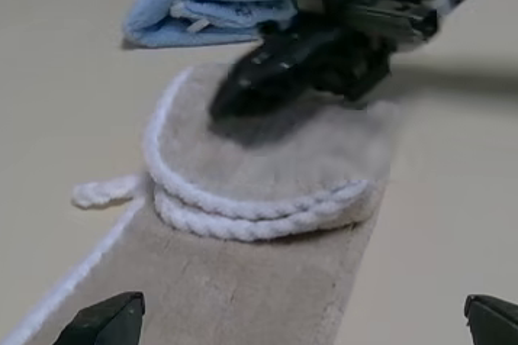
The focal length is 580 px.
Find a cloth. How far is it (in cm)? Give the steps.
Pixel: (298, 170)
Edges: (145, 135), (381, 188)
Apparent span = √((381 - 145)² + (188 - 135)²) = 242 px
Physical span ≈ 12.4 cm
Distance = focal length · physical span / apparent span = 580 · 12.4 / 242 = 29.7 cm
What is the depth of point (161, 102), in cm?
31.5
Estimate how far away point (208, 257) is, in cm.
26.2
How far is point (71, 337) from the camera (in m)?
0.097
